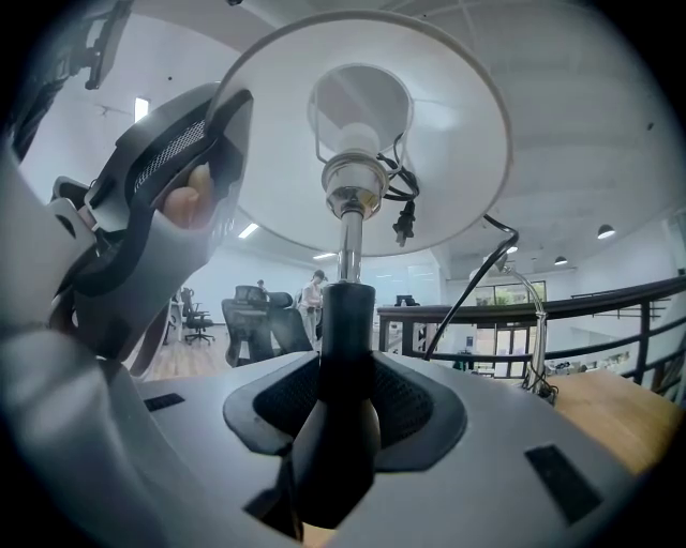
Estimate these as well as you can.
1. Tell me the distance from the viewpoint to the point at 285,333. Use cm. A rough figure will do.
113 cm
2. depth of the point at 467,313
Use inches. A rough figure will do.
24 in
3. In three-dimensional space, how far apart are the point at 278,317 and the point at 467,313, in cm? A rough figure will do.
119 cm
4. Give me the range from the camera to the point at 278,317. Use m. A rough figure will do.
1.15 m
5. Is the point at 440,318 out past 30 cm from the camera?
yes
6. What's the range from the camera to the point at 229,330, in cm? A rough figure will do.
125 cm
